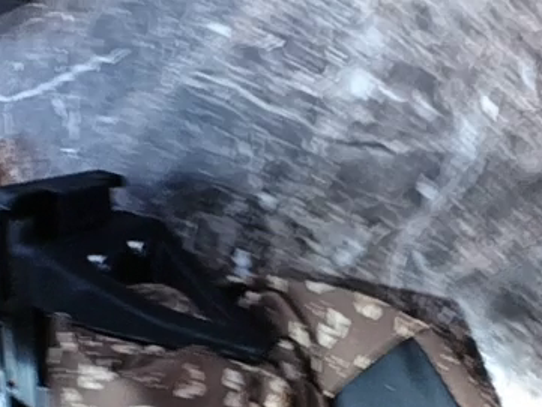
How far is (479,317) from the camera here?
0.125 m

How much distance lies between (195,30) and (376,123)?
0.096m

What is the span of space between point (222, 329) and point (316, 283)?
1.29 inches

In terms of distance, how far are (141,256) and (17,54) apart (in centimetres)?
26.9

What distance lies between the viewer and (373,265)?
14.8cm

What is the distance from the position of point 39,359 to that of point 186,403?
0.068m

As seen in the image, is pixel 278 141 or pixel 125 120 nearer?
pixel 278 141

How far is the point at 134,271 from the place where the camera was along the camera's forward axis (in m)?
0.184

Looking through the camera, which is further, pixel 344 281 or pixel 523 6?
pixel 344 281

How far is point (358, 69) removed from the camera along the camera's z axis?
149 millimetres

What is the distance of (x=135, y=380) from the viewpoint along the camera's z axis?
0.414 feet

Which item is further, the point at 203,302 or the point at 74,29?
the point at 74,29

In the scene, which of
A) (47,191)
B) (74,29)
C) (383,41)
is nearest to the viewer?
(383,41)

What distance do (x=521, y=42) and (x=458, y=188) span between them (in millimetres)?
41

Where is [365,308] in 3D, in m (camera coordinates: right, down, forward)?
(0.027, 0.030, 0.145)

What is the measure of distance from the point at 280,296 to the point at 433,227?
5.8 cm

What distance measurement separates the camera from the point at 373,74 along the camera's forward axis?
0.477ft

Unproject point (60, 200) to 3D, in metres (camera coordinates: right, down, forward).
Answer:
(-0.075, -0.001, 0.174)

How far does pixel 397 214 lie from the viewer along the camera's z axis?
0.142m

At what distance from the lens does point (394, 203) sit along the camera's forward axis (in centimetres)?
14.3

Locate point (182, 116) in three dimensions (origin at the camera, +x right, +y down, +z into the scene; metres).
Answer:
(-0.037, -0.036, 0.209)

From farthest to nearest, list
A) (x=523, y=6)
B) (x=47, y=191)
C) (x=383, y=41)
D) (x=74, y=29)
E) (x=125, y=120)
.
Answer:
(x=74, y=29) → (x=125, y=120) → (x=47, y=191) → (x=383, y=41) → (x=523, y=6)

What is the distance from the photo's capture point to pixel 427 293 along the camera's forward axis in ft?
0.445
